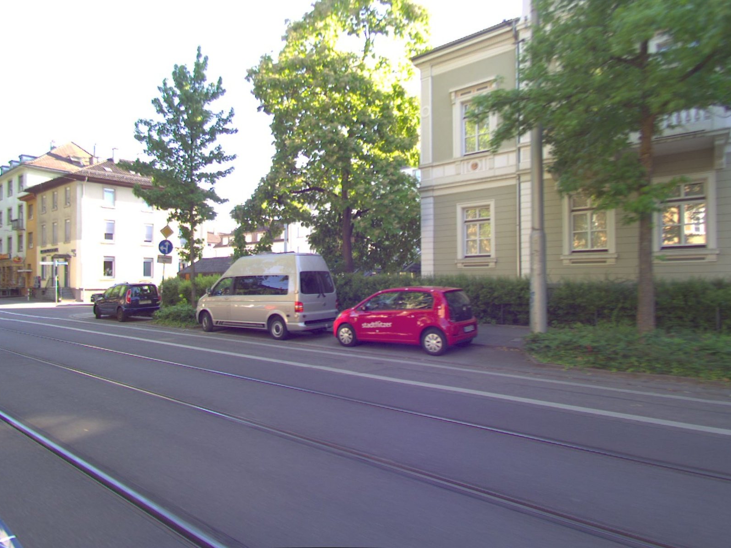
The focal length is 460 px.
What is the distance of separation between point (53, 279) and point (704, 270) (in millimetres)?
44200

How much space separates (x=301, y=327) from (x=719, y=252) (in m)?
10.9

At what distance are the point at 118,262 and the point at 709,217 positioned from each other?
3889 centimetres

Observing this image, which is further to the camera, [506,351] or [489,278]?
[489,278]

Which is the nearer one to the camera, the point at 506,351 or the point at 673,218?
the point at 506,351

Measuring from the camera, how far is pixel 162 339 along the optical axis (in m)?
12.1

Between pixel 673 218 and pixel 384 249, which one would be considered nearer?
pixel 673 218

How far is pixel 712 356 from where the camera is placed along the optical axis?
303 inches

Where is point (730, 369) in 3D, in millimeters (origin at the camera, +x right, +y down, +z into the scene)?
(5511, 1407, 7362)

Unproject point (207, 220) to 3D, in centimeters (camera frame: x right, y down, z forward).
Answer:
(-628, -208, 1770)

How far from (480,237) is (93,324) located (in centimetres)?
1488

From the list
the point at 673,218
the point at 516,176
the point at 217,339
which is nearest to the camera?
the point at 217,339

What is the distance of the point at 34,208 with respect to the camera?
42896mm

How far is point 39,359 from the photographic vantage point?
8337mm

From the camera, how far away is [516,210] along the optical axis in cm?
1568

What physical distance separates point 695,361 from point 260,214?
16.7 meters

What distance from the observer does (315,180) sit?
21.7 m

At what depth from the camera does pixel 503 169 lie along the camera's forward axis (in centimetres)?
1595

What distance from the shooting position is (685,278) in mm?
11854

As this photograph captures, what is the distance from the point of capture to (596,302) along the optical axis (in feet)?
41.7

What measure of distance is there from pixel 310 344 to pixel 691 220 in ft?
35.0

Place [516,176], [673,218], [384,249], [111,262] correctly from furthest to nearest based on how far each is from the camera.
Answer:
[111,262], [384,249], [516,176], [673,218]

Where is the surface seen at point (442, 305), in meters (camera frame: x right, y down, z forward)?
(1.64, 0.67, 10.05)
